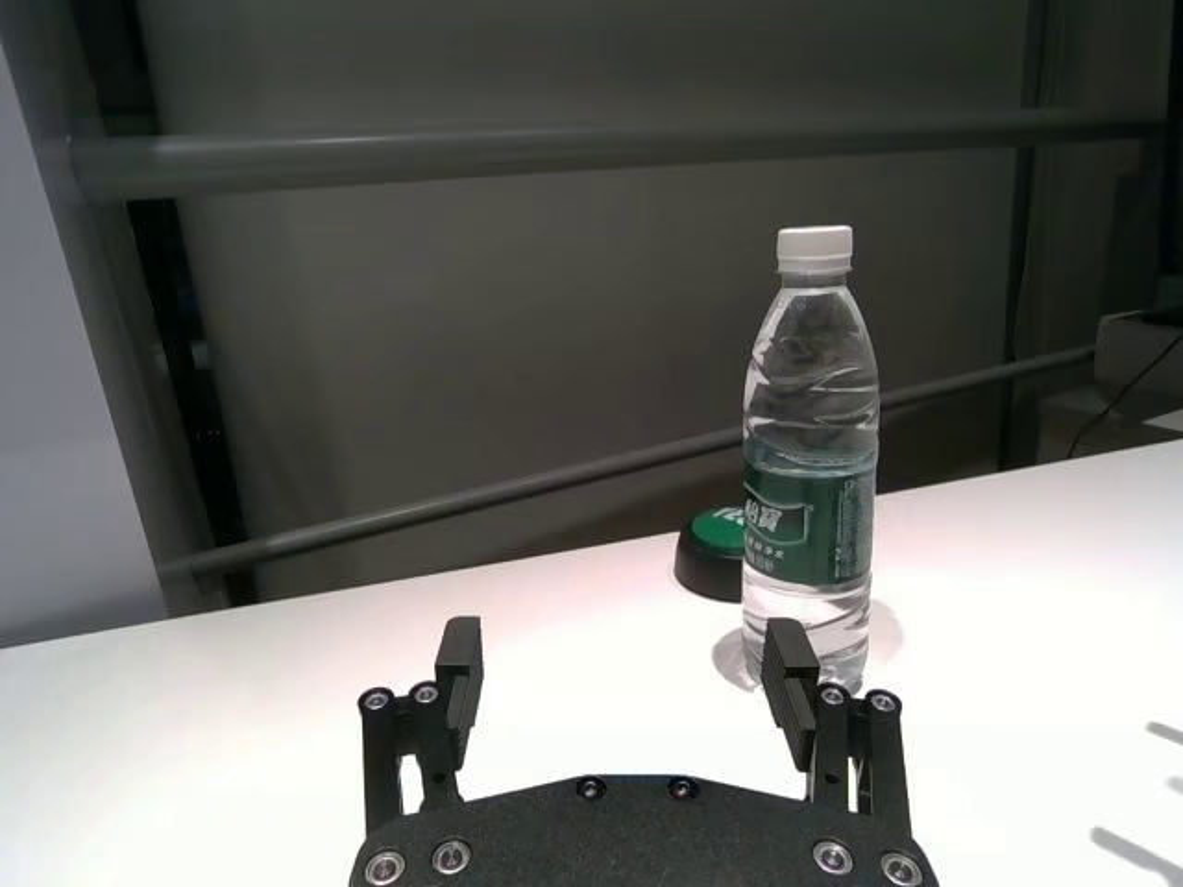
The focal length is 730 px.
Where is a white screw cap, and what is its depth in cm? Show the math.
Position in the image: (806, 250)
Endpoints: (777, 249), (851, 249)
Span in pixels = 851 − 777 = 74 px
Real span ≈ 3.0 cm
Distance from the camera = focal length × real span ÷ span in pixels = 730 × 3.0 ÷ 74 = 29.6 cm
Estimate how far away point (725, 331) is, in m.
1.086
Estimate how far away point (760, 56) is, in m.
0.997
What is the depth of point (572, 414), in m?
1.016
